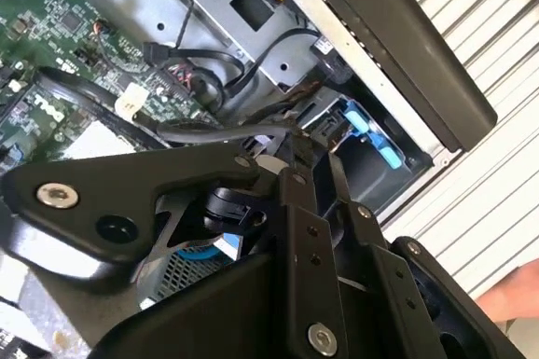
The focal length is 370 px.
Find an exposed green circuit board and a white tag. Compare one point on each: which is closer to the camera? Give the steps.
Exposed green circuit board: at (47, 19), depth ~ 29.2 cm
White tag: at (135, 95), depth ~ 21.6 cm
Compare the depths: 21.6 < 29.2
Closer: white tag
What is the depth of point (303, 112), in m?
0.249
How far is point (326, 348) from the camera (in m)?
0.063
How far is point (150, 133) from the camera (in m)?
0.217
